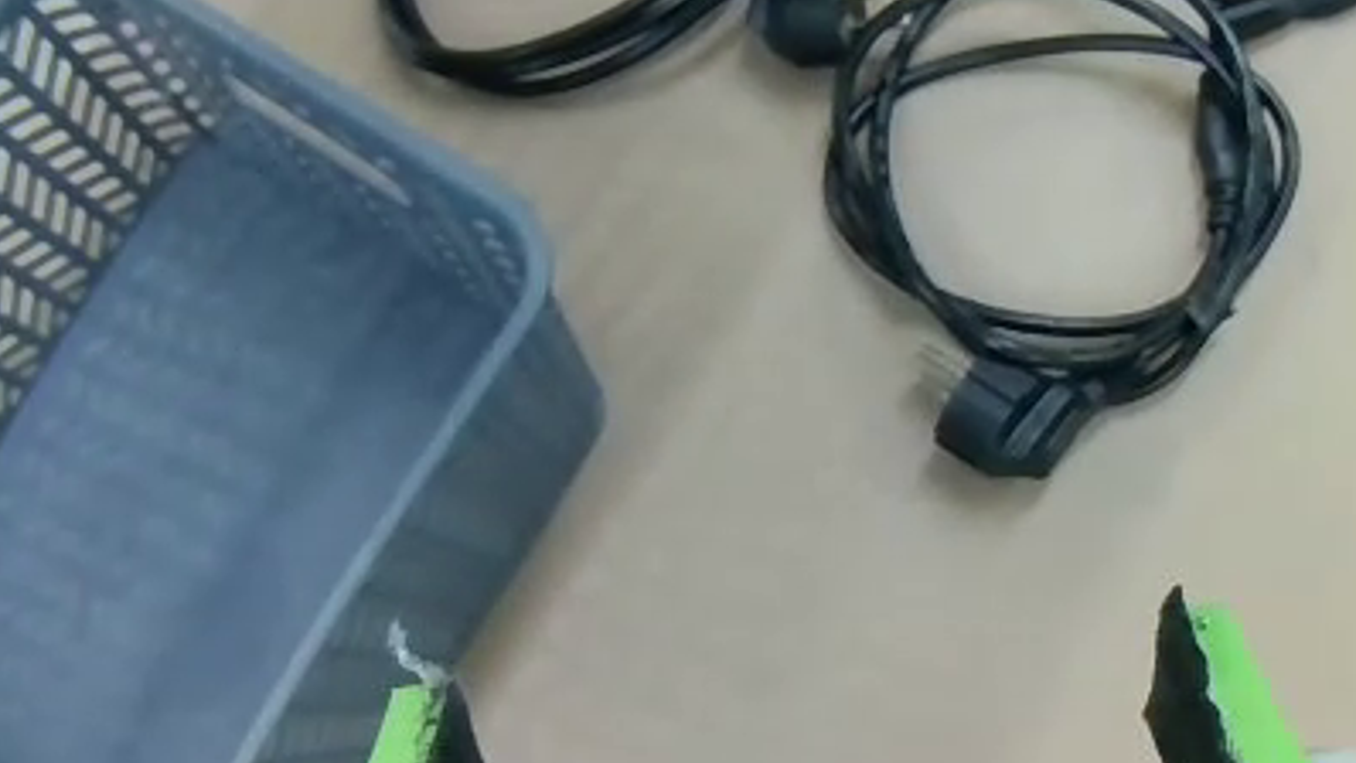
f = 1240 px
Width-wise, the black plug near (1013, 420) comes in at 1.6 inches.
From the blue-grey plastic basket near (178, 383) to the black plug near (1013, 420) it is 11.5 inches.
The range from the camera to the blue-grey plastic basket near (178, 383) is 15.8 inches.
